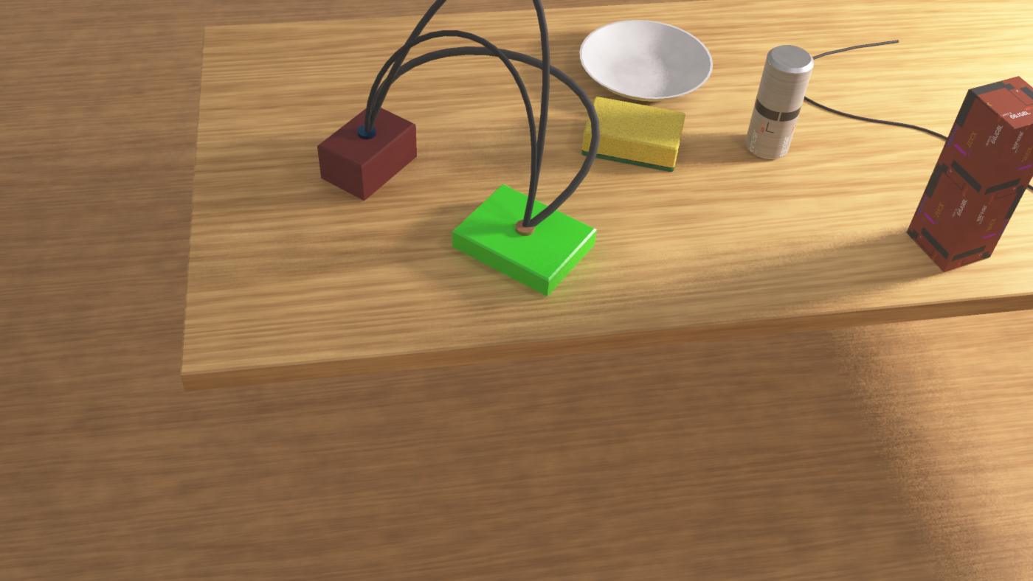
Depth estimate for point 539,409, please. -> About 6.1 feet.
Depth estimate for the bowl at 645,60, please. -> About 4.7 feet.
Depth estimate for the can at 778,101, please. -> About 4.0 feet.
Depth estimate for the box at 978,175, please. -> About 3.6 feet.
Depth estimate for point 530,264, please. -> About 3.7 feet.
